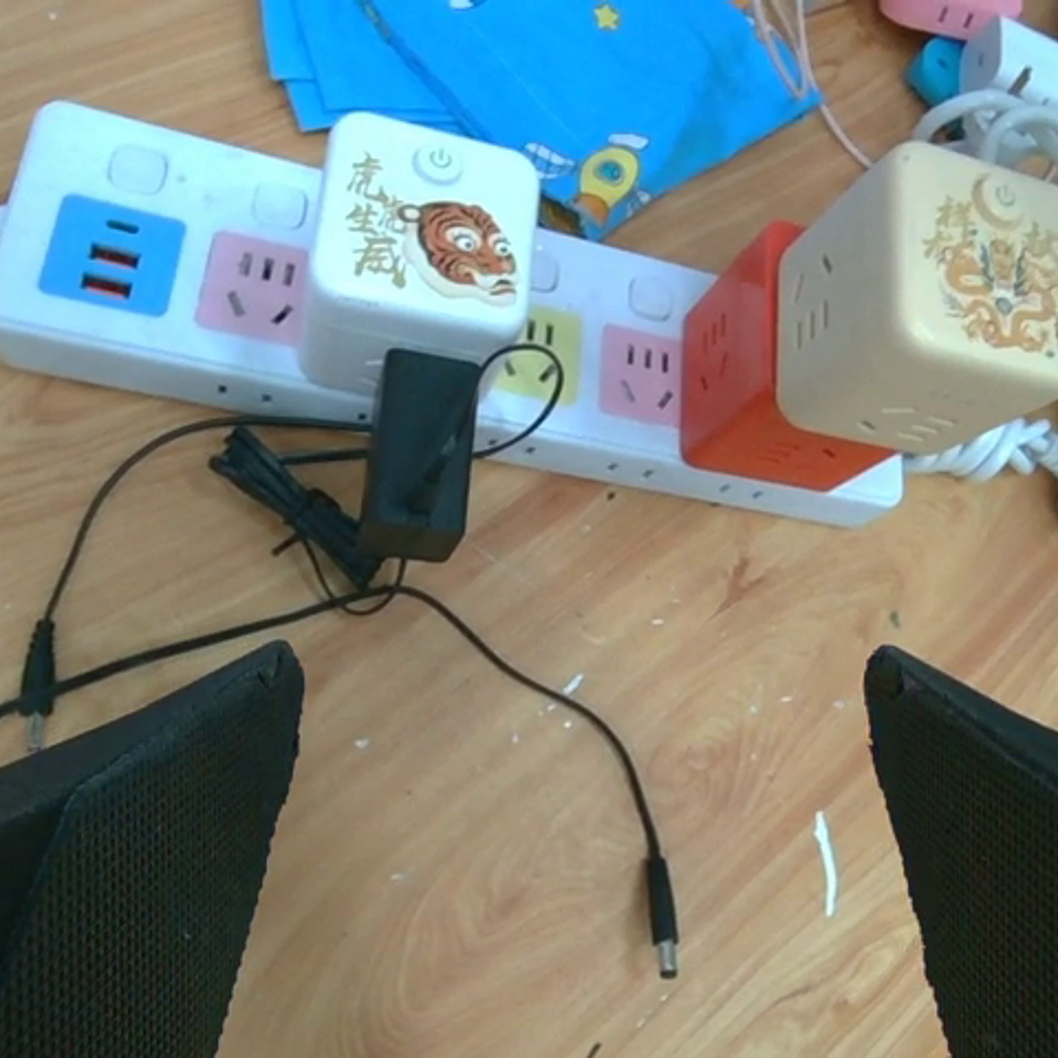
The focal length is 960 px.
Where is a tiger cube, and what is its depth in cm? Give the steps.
Pixel: (417, 276)
Edge pixels: (312, 247), (529, 269)
Apparent span = √((529 − 312)² + (269 − 247)²) = 218 px
True span ≈ 5.4 cm
Distance from the camera = focal length × true span / apparent span = 960 × 5.4 / 218 = 23.8 cm
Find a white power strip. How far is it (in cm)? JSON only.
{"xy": [139, 258], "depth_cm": 27.6}
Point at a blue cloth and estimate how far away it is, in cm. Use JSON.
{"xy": [631, 89], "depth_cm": 37.2}
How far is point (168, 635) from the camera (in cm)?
27.7
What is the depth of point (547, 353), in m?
0.31
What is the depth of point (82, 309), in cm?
26.5
